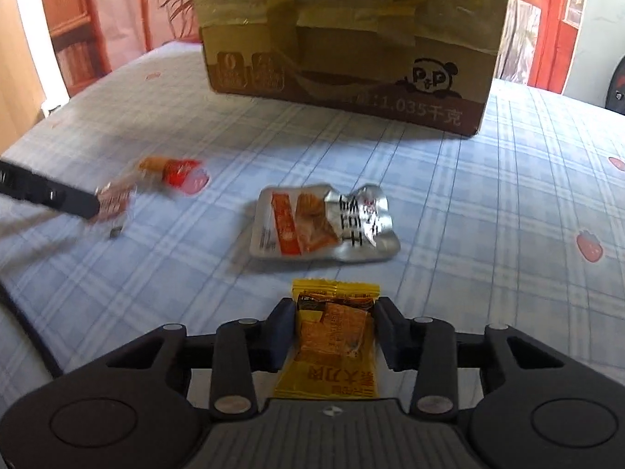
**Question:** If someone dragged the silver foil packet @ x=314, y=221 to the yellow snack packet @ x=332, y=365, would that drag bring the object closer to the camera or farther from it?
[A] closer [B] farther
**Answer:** A

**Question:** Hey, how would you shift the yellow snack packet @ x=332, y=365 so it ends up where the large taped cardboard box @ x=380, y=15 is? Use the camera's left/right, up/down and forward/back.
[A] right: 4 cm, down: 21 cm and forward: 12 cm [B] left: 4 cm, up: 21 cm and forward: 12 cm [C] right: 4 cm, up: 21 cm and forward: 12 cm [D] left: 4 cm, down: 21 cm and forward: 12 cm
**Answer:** C

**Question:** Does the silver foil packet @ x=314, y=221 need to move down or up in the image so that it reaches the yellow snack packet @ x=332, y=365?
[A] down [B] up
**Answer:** A

